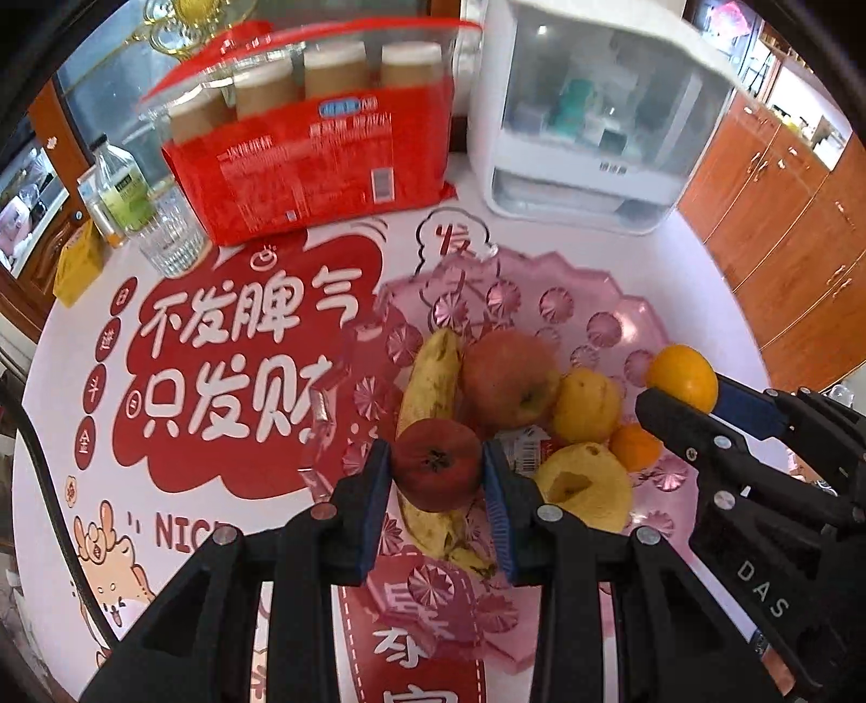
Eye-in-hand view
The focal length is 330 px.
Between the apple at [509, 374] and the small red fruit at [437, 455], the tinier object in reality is the small red fruit.
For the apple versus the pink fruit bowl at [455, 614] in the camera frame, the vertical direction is up.
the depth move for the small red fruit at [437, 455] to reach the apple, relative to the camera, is farther
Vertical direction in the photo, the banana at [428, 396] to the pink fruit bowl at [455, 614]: down.
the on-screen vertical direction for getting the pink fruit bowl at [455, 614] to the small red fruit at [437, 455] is up
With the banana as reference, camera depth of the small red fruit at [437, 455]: closer.
